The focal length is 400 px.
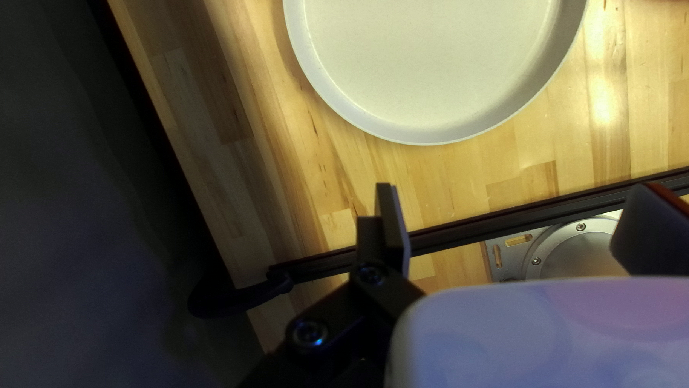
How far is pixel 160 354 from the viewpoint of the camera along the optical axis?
0.43m

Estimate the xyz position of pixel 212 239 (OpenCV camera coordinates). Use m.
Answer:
(-0.154, 0.053, 0.467)

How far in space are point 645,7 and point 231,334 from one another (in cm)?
54.2

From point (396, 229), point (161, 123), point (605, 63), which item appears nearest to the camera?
point (396, 229)

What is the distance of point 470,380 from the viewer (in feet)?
0.21

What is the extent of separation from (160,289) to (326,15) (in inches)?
13.89

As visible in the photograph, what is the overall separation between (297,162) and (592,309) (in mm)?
349

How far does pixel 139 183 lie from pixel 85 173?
7.7 cm

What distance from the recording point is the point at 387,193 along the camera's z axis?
0.13 metres

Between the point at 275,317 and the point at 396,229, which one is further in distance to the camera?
the point at 275,317

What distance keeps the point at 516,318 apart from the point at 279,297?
1.359 ft

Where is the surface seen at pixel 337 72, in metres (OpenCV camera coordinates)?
(-0.006, -0.111, 0.368)

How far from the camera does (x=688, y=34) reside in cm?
35.3

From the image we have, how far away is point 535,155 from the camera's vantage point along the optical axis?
1.294 ft

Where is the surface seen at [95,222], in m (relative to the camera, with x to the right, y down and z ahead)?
(-0.257, 0.029, 0.413)

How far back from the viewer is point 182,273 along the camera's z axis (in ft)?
1.69

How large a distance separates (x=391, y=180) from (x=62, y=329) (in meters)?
0.32

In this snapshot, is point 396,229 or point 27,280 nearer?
point 396,229

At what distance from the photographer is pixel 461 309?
7.4 centimetres

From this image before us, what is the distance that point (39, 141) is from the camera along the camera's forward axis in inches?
14.75

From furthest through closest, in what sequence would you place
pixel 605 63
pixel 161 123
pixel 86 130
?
1. pixel 86 130
2. pixel 161 123
3. pixel 605 63

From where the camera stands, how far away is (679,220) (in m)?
0.12

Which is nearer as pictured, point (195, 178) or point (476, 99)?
point (476, 99)
